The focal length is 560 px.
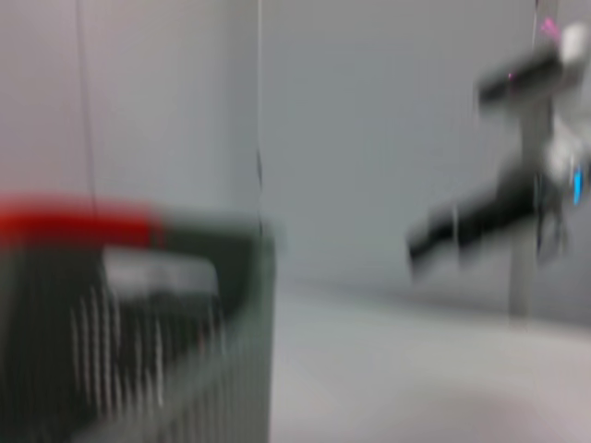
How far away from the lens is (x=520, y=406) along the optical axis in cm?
62.2

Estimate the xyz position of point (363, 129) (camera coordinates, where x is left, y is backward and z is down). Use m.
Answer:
(-0.113, -0.863, -0.147)

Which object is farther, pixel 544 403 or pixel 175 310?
pixel 544 403

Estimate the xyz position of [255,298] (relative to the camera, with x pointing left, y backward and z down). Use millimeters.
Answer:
(21, -343, 45)

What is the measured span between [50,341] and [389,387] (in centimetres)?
37.9

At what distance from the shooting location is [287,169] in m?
0.914

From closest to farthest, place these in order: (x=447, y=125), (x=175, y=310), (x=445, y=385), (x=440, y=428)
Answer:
(x=175, y=310) < (x=440, y=428) < (x=445, y=385) < (x=447, y=125)

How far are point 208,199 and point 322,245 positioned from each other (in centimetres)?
22.9

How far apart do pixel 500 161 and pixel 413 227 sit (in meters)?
0.157

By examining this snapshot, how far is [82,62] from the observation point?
541 millimetres

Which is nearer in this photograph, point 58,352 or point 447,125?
point 58,352

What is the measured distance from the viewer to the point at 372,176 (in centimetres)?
87.2

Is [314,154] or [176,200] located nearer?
[176,200]

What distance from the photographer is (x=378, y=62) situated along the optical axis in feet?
2.751

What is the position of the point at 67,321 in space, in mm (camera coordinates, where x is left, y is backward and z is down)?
(191, -489, 83)

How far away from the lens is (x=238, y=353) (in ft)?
1.063

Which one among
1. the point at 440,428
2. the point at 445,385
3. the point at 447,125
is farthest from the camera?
the point at 447,125

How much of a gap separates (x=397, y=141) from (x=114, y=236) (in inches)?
19.95

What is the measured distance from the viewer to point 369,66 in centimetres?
84.3

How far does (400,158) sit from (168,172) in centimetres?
35.9

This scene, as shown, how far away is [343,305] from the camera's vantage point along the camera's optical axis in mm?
920

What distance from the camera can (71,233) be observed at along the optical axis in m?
0.484

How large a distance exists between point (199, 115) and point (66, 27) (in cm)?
24.0
